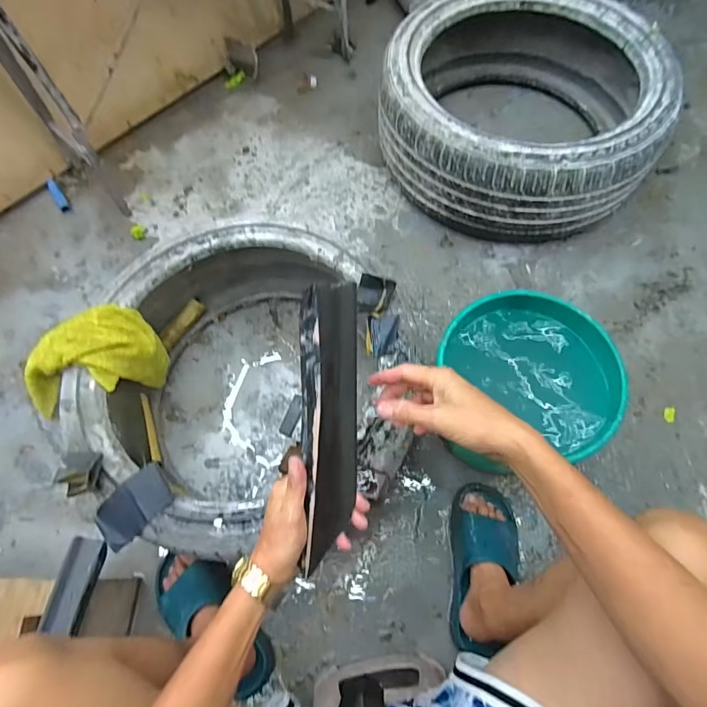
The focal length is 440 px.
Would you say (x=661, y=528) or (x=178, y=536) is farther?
(x=178, y=536)

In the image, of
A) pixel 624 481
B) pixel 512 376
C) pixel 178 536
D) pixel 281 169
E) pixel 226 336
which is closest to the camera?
pixel 178 536

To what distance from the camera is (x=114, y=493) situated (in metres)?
0.636

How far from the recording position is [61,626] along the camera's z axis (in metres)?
0.601

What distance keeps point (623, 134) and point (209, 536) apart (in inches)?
41.10

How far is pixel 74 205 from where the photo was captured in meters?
1.134

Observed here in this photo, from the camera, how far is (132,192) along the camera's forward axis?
114.9cm

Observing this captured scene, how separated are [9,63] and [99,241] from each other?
37.7 cm

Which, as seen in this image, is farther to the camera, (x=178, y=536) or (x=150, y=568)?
(x=150, y=568)

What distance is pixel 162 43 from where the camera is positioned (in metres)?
1.150

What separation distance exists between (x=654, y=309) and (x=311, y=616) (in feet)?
3.110

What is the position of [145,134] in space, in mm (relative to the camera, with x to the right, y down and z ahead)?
(-589, -624, 1244)

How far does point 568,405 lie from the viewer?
2.127 feet

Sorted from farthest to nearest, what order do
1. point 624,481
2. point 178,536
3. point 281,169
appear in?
1. point 281,169
2. point 624,481
3. point 178,536

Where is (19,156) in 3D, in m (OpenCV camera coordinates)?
(-0.827, -0.490, 1.099)

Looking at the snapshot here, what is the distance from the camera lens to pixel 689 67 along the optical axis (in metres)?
1.111

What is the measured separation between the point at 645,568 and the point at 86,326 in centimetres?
79.1

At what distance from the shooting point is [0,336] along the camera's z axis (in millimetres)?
1000

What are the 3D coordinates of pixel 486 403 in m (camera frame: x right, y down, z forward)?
(0.120, 0.045, 0.388)

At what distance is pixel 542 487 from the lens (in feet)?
1.161

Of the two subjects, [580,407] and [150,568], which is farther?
[150,568]

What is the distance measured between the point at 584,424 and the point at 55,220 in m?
1.271

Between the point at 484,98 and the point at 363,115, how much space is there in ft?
1.151
